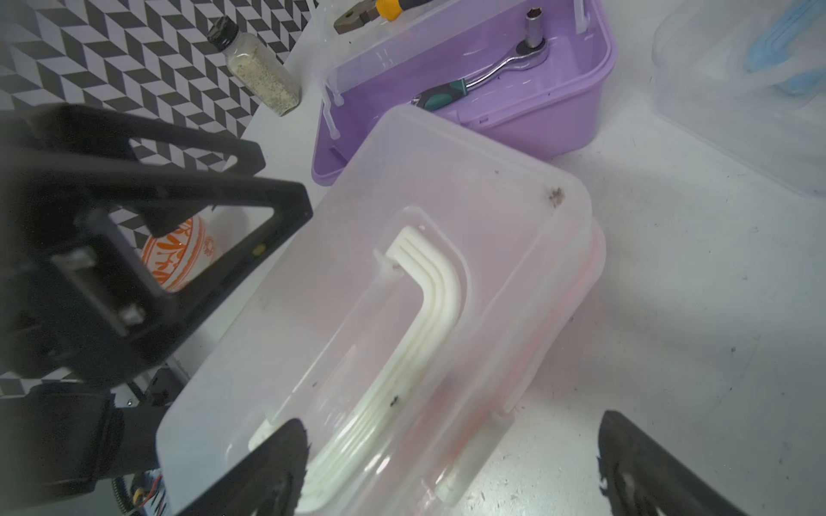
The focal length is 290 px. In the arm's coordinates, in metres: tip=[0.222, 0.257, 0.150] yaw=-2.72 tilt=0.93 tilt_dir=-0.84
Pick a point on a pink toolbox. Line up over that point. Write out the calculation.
Pink toolbox: pixel (424, 178)
Spot straight below the gripper: (459, 422)
Offset right in the image ≈ -0.008 m
Offset up in the image ≈ 0.106 m
Image right, in the arm's axes = (cos(yaw), sin(yaw)) = (cos(-2.72), sin(-2.72)) = (-0.912, -0.409)
Image up, in the arm's axes = (-sin(yaw), cos(yaw)) = (0.409, -0.912)
Move = offset right · image right + offset up · image up = -0.008 · (-0.912, -0.409) + 0.106 · (0.409, -0.912) = (0.051, -0.093) m
Target = tip + move = (0.222, 0.257) + (0.051, -0.093) = (0.273, 0.164) m
Distance to move = √(0.051² + (-0.093)²) = 0.106 m
Lined up before the move (within 0.02 m)? 0.106 ≥ 0.02, so no
